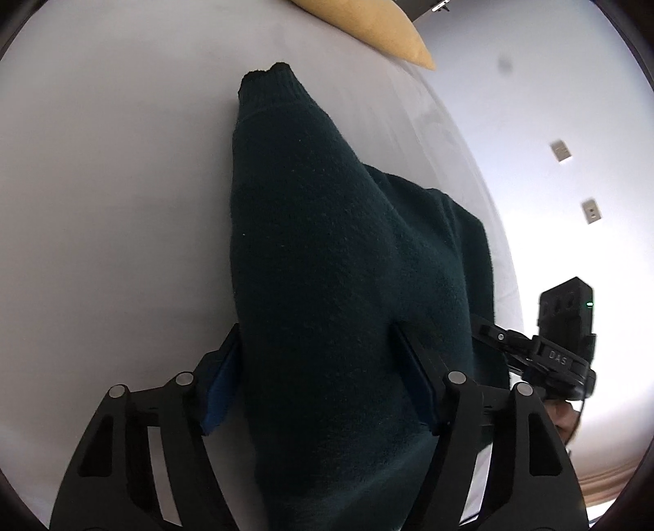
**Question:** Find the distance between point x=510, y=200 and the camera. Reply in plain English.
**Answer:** The depth of point x=510, y=200 is 4.1 feet.

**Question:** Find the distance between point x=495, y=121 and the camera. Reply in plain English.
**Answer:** The depth of point x=495, y=121 is 4.0 feet.

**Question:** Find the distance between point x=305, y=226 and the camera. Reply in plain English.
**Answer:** The depth of point x=305, y=226 is 0.3 feet.

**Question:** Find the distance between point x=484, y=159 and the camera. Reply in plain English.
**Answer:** The depth of point x=484, y=159 is 4.4 feet.

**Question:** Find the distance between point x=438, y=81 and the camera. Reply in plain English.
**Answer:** The depth of point x=438, y=81 is 5.0 feet.

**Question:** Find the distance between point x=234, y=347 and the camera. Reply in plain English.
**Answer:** The depth of point x=234, y=347 is 0.3 feet.

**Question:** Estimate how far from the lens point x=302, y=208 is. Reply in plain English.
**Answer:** In camera coordinates, point x=302, y=208 has a depth of 0.3 feet.

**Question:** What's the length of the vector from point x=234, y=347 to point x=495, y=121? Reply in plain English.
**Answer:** Between point x=234, y=347 and point x=495, y=121, the distance is 6.5 feet.

